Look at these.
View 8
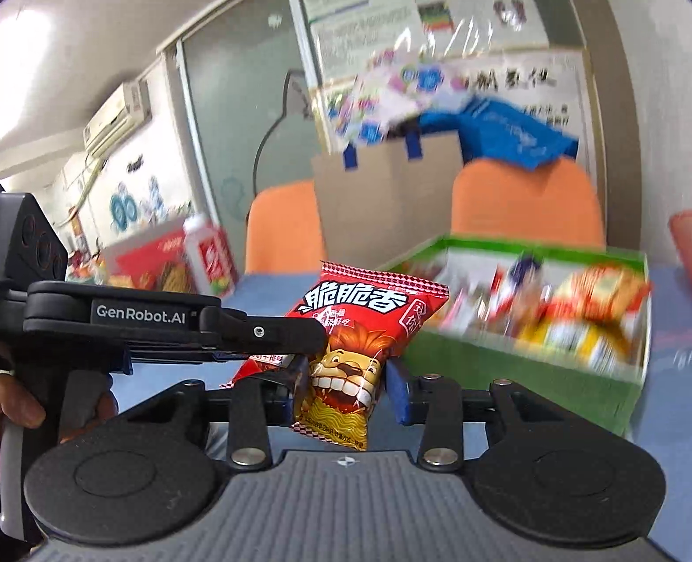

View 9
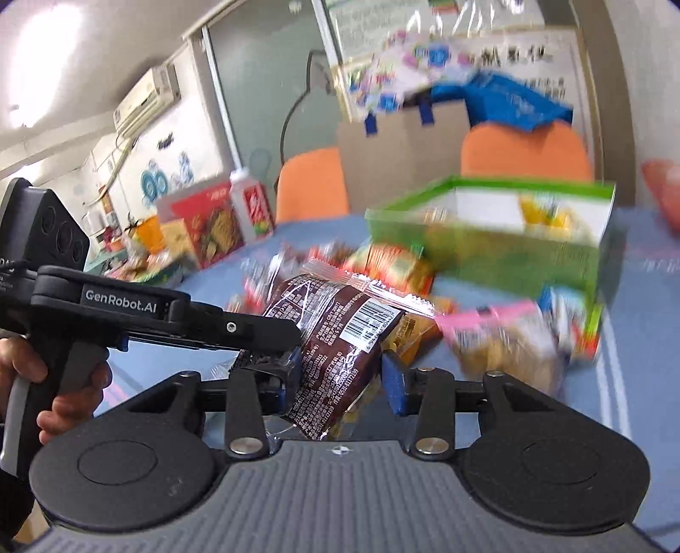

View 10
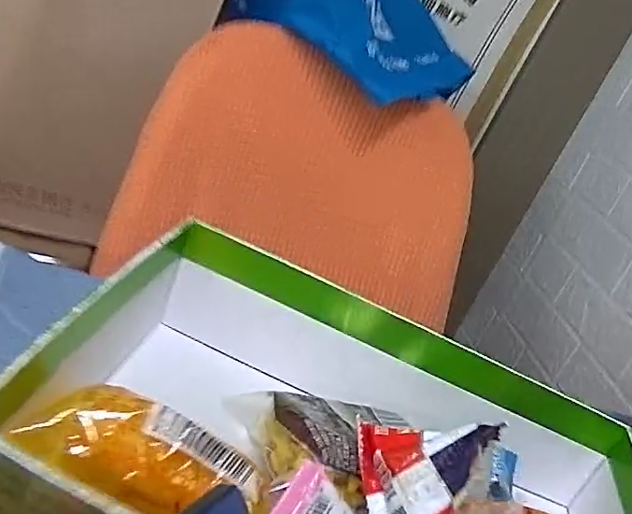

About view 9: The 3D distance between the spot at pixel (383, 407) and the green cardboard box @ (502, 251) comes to 0.164 m.
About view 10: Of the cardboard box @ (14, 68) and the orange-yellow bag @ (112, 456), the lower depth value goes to the orange-yellow bag.
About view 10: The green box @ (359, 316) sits 0.356 m from the camera.
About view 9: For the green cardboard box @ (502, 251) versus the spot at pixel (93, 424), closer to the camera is the spot at pixel (93, 424).
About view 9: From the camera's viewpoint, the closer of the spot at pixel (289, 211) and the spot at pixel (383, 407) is the spot at pixel (383, 407).
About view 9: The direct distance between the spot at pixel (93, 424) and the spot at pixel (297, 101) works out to 1.371 m.
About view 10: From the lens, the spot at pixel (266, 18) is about 0.653 m away.
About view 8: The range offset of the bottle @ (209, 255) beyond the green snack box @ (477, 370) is 0.317 m.
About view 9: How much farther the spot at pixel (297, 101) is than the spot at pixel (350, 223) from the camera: 0.589 m.
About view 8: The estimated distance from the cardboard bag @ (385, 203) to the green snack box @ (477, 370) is 0.654 m.
